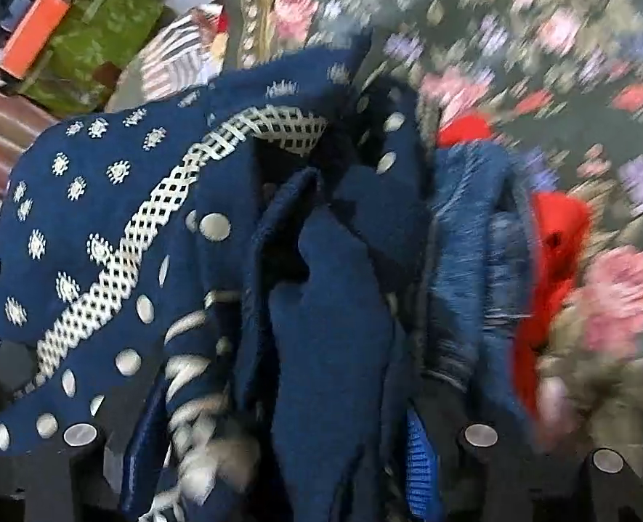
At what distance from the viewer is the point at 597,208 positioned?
0.176 metres

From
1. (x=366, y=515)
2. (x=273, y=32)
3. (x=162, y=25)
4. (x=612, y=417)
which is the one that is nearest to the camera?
(x=366, y=515)

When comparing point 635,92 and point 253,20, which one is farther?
point 253,20

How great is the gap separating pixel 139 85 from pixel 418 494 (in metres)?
0.949

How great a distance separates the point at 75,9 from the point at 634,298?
57.91 inches

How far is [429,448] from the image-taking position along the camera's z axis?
0.078 metres

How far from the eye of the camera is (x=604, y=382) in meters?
0.139

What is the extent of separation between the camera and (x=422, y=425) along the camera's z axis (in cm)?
8.4

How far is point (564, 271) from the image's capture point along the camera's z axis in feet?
0.557

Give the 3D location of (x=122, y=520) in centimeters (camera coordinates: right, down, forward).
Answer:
(-3.3, 4.6, 6.3)

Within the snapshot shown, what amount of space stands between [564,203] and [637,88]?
0.244 feet

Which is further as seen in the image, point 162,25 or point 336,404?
point 162,25

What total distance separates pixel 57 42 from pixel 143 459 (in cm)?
140.4

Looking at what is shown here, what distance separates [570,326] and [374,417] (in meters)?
0.119

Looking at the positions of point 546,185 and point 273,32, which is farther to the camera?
point 273,32

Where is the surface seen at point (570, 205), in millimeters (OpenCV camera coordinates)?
(107, -22, 169)

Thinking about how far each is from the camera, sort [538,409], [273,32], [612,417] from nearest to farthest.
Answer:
[612,417] → [538,409] → [273,32]

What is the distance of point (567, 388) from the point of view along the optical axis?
0.150 m

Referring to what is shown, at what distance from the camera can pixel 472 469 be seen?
72 mm

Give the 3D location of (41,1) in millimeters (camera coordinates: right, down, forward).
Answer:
(-787, -745, 940)

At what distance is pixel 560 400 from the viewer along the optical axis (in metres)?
0.150

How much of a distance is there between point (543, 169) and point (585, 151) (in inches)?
0.96

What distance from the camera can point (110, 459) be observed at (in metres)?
0.071
